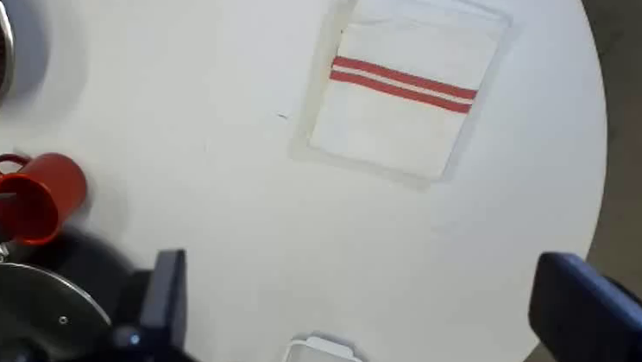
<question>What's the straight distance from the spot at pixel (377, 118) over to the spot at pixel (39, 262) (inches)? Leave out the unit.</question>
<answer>17.0</answer>
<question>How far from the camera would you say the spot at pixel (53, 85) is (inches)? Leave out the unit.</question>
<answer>28.1</answer>
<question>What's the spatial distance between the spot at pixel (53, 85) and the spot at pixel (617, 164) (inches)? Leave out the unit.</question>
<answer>49.0</answer>
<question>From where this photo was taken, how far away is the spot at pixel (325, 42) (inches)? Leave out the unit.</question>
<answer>25.9</answer>
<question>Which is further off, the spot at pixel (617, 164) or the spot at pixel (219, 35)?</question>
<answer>spot at pixel (617, 164)</answer>
